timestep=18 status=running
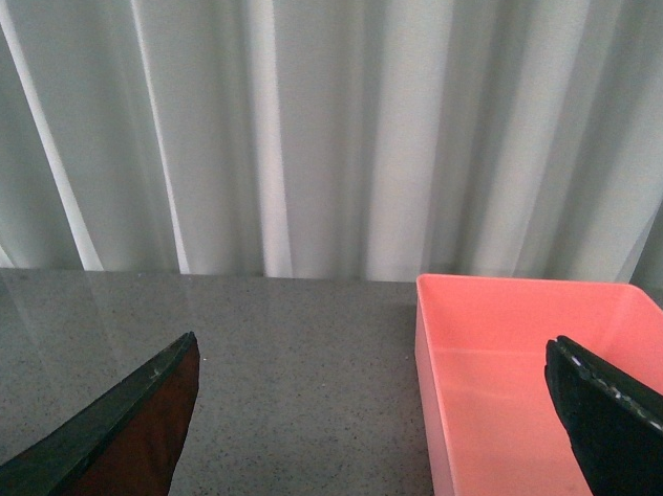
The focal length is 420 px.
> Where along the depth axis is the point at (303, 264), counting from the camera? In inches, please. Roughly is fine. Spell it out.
twenty-six inches
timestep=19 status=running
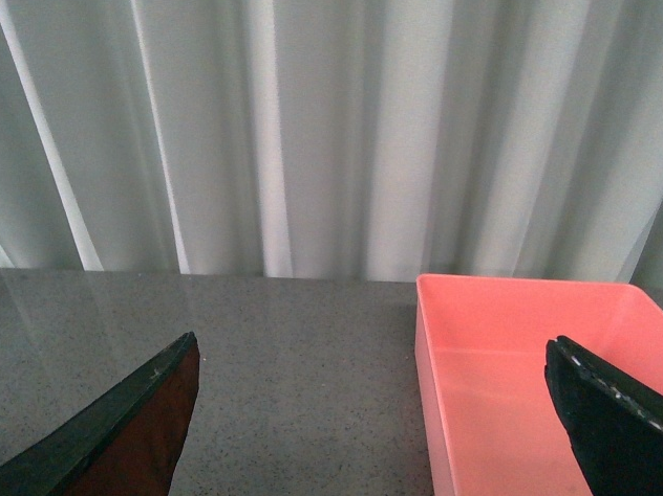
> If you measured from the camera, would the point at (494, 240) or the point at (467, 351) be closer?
the point at (467, 351)
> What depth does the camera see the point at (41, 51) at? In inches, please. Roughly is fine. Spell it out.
twenty inches
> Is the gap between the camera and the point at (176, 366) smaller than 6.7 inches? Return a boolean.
true
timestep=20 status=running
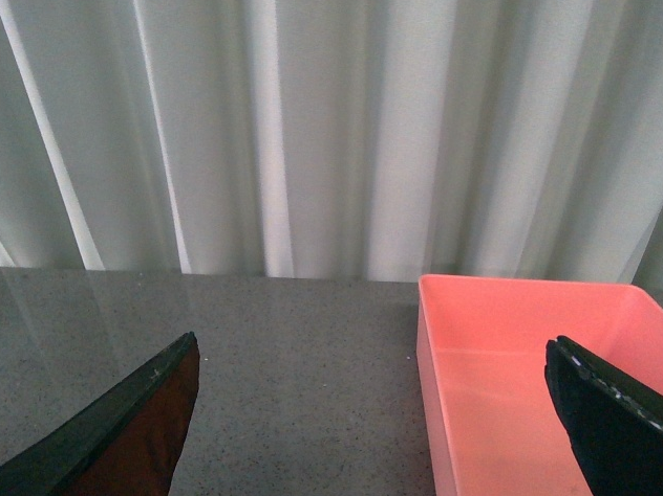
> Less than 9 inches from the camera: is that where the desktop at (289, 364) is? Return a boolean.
false
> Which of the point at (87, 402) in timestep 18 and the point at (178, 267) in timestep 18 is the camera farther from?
the point at (178, 267) in timestep 18
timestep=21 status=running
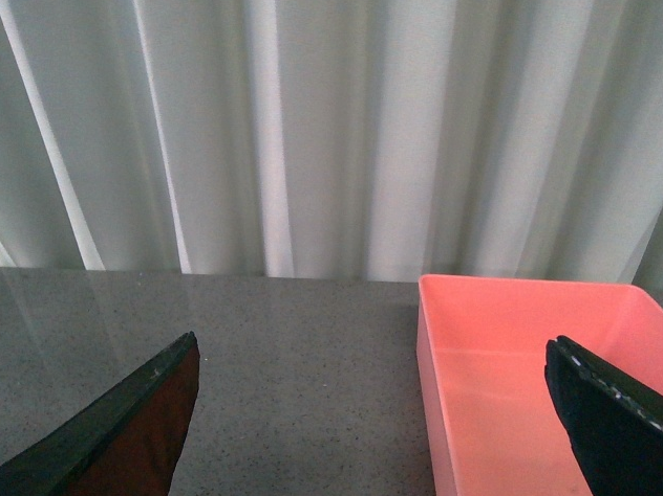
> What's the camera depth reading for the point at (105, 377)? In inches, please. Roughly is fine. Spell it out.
nineteen inches
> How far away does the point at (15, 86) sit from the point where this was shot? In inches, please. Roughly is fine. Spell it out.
twenty-two inches
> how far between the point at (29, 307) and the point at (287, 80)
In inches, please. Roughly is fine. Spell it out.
nineteen inches
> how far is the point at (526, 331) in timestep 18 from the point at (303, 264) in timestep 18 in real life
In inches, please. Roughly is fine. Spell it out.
thirteen inches
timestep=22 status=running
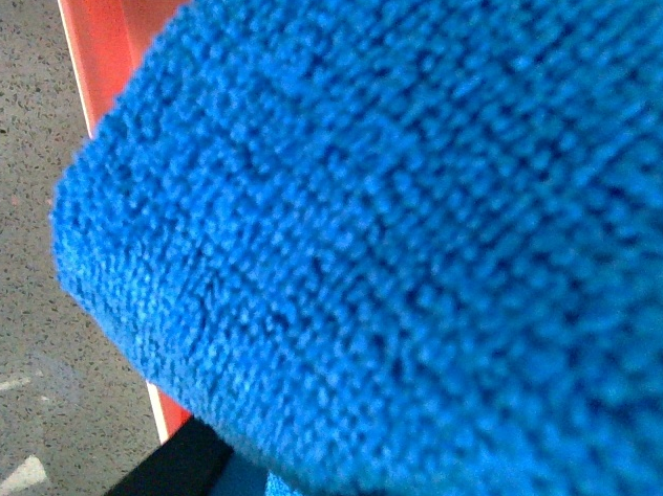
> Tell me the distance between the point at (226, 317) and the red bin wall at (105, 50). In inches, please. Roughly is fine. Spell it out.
seven inches
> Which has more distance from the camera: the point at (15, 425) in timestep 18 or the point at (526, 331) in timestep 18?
the point at (526, 331) in timestep 18
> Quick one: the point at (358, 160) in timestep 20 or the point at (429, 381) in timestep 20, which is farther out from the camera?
the point at (358, 160) in timestep 20
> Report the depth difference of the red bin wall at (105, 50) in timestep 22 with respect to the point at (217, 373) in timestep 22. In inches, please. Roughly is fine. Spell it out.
five inches
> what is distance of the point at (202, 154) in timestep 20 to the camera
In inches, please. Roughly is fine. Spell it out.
twenty-three inches
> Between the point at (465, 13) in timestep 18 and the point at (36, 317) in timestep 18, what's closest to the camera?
the point at (465, 13) in timestep 18
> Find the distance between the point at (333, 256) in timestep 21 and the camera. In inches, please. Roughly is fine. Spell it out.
twenty-seven inches
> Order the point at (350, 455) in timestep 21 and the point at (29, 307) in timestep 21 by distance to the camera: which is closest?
the point at (350, 455) in timestep 21
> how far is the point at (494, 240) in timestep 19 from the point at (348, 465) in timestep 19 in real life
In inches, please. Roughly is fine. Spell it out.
fifteen inches
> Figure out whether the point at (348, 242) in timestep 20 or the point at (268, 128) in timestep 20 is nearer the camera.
the point at (268, 128) in timestep 20
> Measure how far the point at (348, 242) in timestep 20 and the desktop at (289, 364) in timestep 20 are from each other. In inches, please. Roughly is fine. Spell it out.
nine inches
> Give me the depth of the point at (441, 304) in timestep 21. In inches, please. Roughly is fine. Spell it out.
twenty inches
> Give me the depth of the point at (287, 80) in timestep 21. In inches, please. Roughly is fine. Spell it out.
twenty inches
